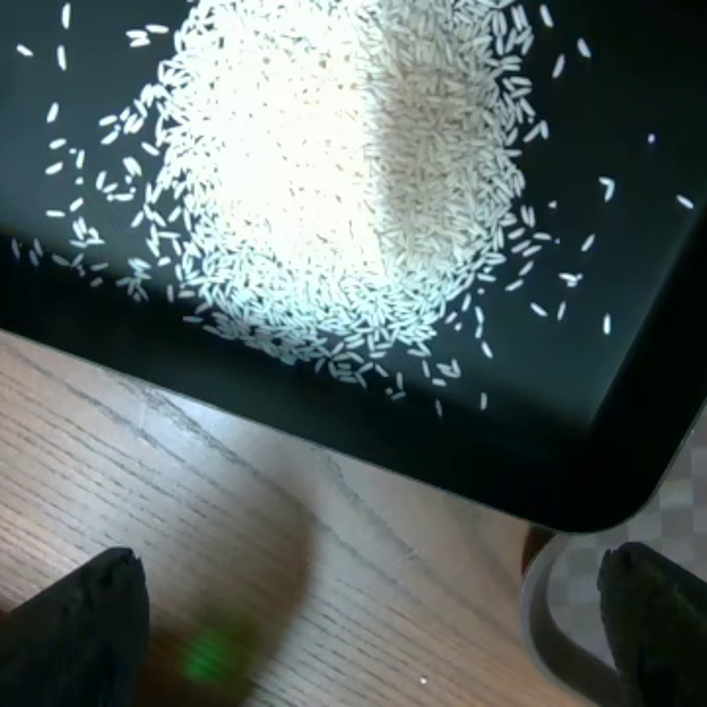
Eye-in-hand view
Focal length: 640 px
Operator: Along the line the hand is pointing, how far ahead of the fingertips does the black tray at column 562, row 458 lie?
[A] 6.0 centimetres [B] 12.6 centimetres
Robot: [B] 12.6 centimetres
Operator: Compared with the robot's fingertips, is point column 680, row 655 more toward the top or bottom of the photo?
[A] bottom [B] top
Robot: [A] bottom
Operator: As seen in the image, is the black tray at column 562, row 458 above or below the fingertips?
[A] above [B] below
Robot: [A] above
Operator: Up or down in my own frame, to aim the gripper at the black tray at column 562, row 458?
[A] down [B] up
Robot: [A] down
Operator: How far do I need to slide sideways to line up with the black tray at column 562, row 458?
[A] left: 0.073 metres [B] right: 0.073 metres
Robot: [B] right: 0.073 metres
